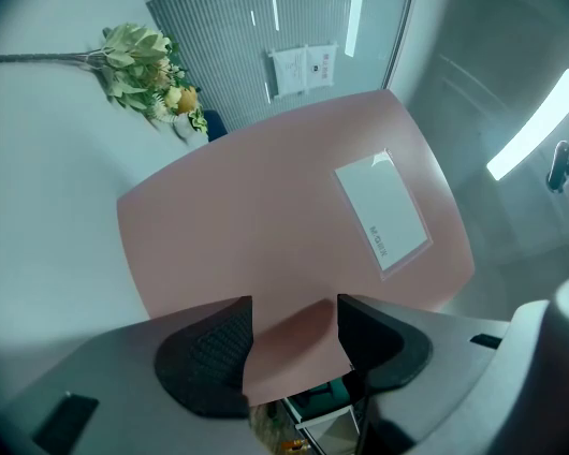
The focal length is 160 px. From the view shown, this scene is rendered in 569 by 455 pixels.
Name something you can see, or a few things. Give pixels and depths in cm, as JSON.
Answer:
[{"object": "wall sheet", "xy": [306, 70], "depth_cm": 84.4}, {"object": "white label", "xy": [383, 207], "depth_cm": 9.5}, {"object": "pink box", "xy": [246, 241], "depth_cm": 9.6}]

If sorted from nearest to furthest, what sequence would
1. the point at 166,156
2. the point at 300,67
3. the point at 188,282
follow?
the point at 188,282
the point at 166,156
the point at 300,67

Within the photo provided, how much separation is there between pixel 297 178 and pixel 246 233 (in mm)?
46

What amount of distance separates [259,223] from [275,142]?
5.4 centimetres

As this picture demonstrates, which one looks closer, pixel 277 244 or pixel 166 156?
pixel 277 244

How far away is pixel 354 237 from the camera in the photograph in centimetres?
9.6

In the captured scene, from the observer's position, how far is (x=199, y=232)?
9.5 centimetres

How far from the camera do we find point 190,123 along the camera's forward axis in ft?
1.024

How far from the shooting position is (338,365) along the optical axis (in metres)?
0.089

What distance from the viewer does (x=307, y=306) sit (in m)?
0.094

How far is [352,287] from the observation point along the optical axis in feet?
0.310

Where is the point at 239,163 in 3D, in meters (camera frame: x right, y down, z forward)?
(-0.029, -0.040, 0.097)

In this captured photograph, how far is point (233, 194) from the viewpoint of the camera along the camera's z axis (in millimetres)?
97

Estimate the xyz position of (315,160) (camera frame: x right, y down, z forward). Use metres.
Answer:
(0.019, -0.043, 0.097)

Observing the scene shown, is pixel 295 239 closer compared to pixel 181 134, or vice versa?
pixel 295 239

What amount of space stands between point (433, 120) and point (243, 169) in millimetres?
2634

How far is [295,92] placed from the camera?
3.308 feet

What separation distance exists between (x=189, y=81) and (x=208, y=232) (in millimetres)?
1179
